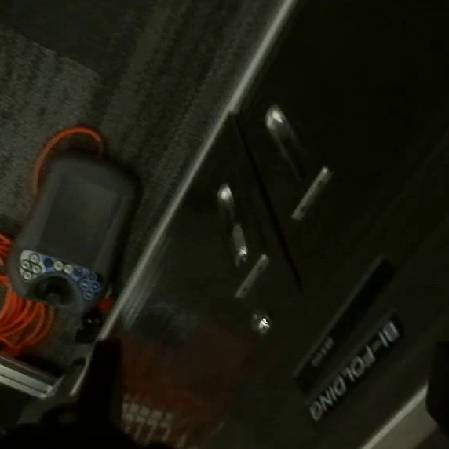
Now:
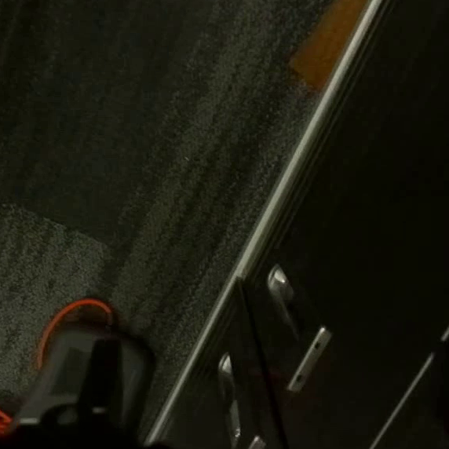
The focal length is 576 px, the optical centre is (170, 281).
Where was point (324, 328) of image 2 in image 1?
[326, 168]
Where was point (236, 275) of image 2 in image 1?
[229, 109]
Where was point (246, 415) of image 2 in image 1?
[251, 239]
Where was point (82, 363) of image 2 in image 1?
[75, 189]
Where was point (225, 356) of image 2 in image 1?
[224, 187]
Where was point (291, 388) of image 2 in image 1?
[295, 216]
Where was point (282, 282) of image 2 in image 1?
[280, 122]
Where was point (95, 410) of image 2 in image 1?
on the gripper
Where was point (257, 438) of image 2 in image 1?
[263, 256]
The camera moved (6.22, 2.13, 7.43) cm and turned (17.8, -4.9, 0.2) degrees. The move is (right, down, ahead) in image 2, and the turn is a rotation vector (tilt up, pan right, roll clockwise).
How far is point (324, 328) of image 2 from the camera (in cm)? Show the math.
In image 1: (326, 168)
Lens distortion: small
With the camera's turn undone = (326, 168) rotated by (-17.8, 4.9, -0.2) degrees = (378, 348)
Shift in x = 378 − 324 = 54 px
Pixels from centre = 378 − 170 = 208 px
Depth = (focal length × move right − pixels from centre × move ahead) / shift = (576 × 6.22 − 208 × 7.43) / 54 = (3582.72 − 1545.44) / 54 = 2037.28 / 54 = 37.7 cm
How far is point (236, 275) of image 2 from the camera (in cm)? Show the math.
In image 1: (229, 109)
Lens distortion: small
With the camera's turn undone = (229, 109) rotated by (-17.8, 4.9, -0.2) degrees = (276, 292)
Shift in x = 276 − 236 = 40 px
Pixels from centre = 276 − 170 = 106 px
Depth = (focal length × move right − pixels from centre × move ahead) / shift = (576 × 6.22 − 106 × 7.43) / 40 = (3582.72 − 787.58) / 40 = 2795.14 / 40 = 69.9 cm
